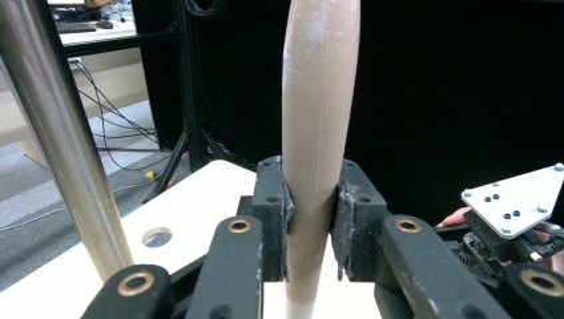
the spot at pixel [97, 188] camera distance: 12.4 centimeters.
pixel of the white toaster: White toaster not visible.
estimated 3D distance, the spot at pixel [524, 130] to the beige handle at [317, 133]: 93.9 centimeters.
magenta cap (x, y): Not found.
